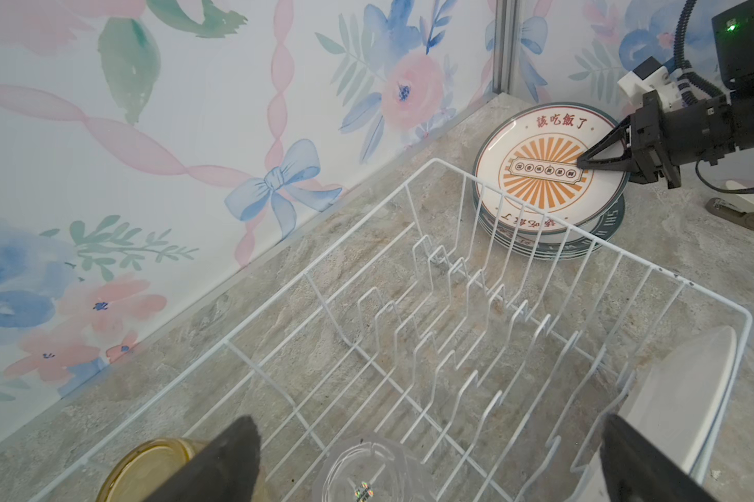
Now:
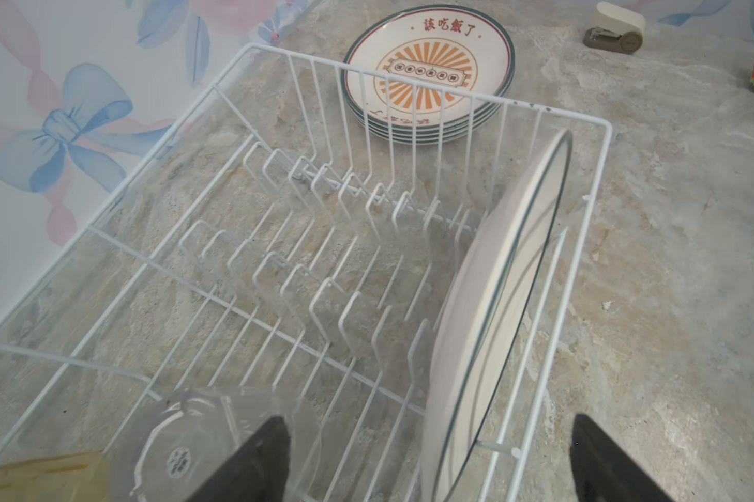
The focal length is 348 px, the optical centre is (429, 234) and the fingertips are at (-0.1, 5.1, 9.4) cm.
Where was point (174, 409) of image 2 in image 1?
[364, 445]
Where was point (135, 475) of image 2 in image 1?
[326, 490]
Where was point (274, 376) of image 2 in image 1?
[399, 436]
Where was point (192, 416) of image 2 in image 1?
[377, 458]
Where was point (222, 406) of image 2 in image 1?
[401, 459]
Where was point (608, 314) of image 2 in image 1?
[717, 484]
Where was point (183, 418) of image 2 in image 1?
[370, 456]
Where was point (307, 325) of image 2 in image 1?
[429, 396]
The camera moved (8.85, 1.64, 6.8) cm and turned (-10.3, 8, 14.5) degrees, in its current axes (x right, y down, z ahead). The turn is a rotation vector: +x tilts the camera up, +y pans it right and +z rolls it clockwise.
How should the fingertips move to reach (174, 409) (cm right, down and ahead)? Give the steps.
Same point in image 1: (364, 445)
Lens distortion: small
Without the rotation = (364, 445) rotated by (10.3, -8, -14.5) degrees = (365, 386)
Shift in x = 365 - 174 = 191 px
Pixels from centre = 365 - 429 = -64 px
Depth = (focal length * move right - pixels from centre * move ahead) / shift = (348 * 8.85 - (-64) * 6.8) / 191 = (3079.8 - (-435.2)) / 191 = 3515 / 191 = 18.4 cm
Right of the camera ~ -13.5 cm
Down from the camera ~ 8.6 cm
Offset = (right, down, depth) - fingertips = (-13.5, 8.6, 18.4) - (-0.1, 5.1, 9.4) = (-13.4, 3.5, 9.0) cm
Between the fingers? no
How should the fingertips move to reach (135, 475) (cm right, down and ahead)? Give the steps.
Same point in image 1: (326, 490)
Lens distortion: small
Without the rotation = (326, 490) rotated by (10.3, -8, -14.5) degrees = (342, 433)
Shift in x = 342 - 135 = 207 px
Pixels from centre = 342 - 429 = -87 px
Depth = (focal length * move right - pixels from centre * move ahead) / shift = (348 * 8.85 - (-87) * 6.8) / 207 = (3079.8 - (-591.6)) / 207 = 3671.4 / 207 = 17.7 cm
Right of the camera ~ -15.0 cm
Down from the camera ~ 11.5 cm
Offset = (right, down, depth) - fingertips = (-15.0, 11.5, 17.7) - (-0.1, 5.1, 9.4) = (-14.9, 6.4, 8.3) cm
Between the fingers? no
